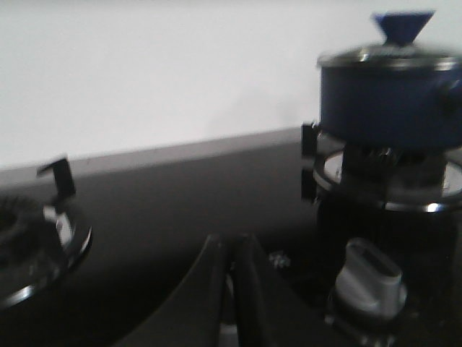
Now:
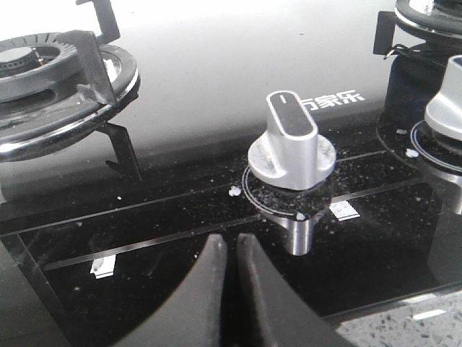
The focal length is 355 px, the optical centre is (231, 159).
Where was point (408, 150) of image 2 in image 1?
[326, 315]
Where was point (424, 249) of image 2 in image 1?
out of view
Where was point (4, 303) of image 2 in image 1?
out of view
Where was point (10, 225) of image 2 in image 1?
out of view
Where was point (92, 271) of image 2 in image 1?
out of view
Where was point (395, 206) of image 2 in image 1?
out of view
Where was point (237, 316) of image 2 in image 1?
on the gripper
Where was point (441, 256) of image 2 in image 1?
out of view
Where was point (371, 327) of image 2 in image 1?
out of view
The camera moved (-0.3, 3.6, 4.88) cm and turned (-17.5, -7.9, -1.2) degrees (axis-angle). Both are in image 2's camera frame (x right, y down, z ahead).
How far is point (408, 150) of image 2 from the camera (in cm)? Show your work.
Match in image 1: (326, 315)
Lens distortion: small
Corrected for the turn = (326, 315) rotated by (17.5, 7.9, 1.2) degrees = (369, 204)
Disparity in y = 204 - 150 = 54 px
Pixels from centre = 204 - 159 = 45 px
Depth = (focal length · move down - pixels from centre · move ahead) / disparity = (355 · 3.6 - 45 · 4.88) / 54 = (1278 - 219.6) / 54 = 1058.4 / 54 = 19.6 cm
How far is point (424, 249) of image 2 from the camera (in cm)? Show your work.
Match in image 1: out of view, so can't triangulate
Depth ≈ 14.8 cm
